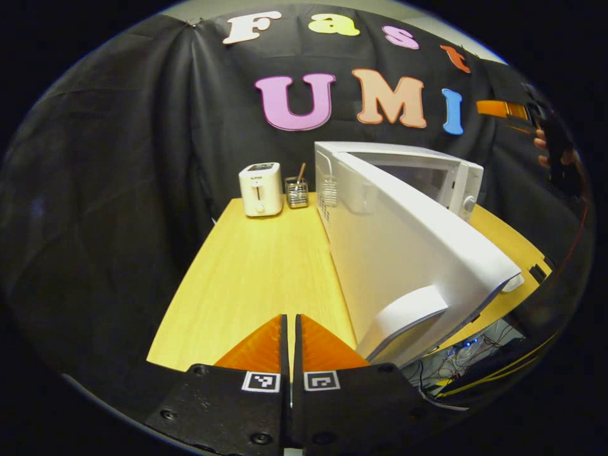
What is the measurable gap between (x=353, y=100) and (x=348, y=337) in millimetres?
884

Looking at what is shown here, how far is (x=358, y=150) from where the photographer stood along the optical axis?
36.8 centimetres

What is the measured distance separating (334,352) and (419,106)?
3.415 feet

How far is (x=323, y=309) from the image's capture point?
0.33 metres

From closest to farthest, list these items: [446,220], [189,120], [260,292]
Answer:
[446,220] < [260,292] < [189,120]

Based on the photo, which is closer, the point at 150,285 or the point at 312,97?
the point at 150,285

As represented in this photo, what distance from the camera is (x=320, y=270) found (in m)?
0.42

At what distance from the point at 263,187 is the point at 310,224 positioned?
19.2 centimetres

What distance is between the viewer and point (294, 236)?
1.798 feet

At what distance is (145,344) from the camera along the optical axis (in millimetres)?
374

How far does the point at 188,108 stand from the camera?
0.60 metres

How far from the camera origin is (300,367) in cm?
7.6

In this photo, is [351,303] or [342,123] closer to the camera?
[351,303]

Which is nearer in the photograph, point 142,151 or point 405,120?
point 142,151

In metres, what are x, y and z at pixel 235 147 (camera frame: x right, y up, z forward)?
(-0.282, 0.388, 0.752)

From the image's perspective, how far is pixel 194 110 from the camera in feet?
2.04

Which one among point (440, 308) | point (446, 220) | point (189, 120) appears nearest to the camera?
point (440, 308)

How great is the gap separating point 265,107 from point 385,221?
78.7 cm

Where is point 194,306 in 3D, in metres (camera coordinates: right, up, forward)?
(-0.206, -0.170, 0.317)

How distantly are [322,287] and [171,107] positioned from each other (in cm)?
85.0

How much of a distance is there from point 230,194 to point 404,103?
92.0 centimetres

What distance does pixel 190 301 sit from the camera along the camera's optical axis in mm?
326

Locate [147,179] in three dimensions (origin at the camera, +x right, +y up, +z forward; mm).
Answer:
(-462, 169, 452)
